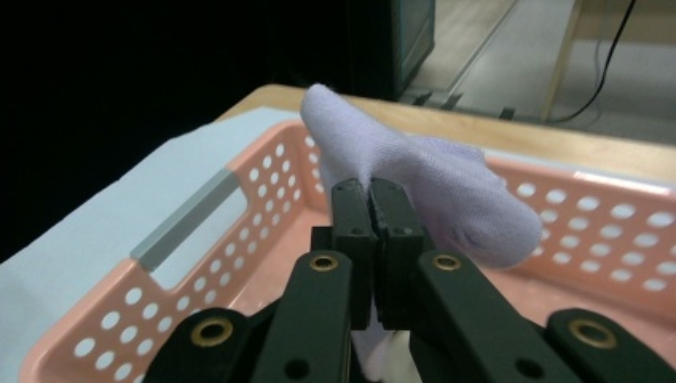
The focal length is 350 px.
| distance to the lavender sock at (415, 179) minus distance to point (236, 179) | -11 centimeters. |
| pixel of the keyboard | No keyboard in this image. |
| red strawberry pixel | No red strawberry in this image. |
